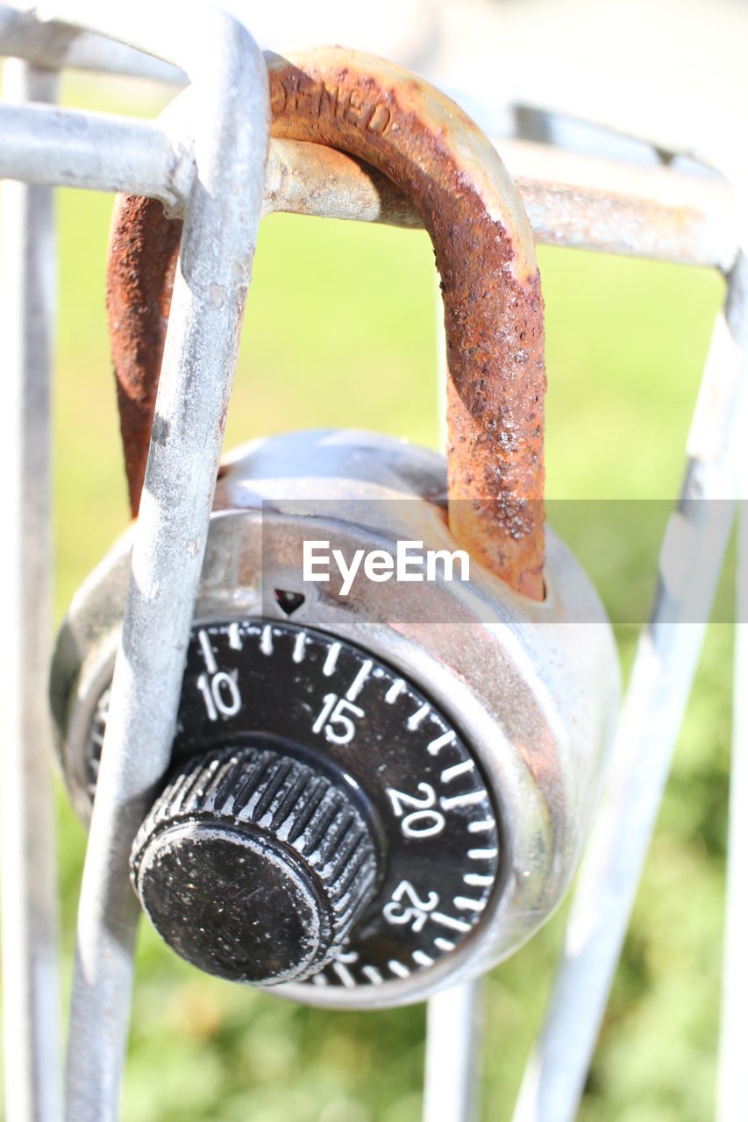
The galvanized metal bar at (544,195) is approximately 0.3 in in width.
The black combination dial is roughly 1.3 in across.
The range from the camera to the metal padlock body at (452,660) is 5.3 in.
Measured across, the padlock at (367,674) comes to 1.7 in.
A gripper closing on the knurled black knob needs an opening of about 0.7 in.
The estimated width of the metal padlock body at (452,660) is 1.7 in.
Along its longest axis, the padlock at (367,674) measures 2.9 in.
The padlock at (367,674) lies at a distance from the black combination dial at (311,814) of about 0.5 in.
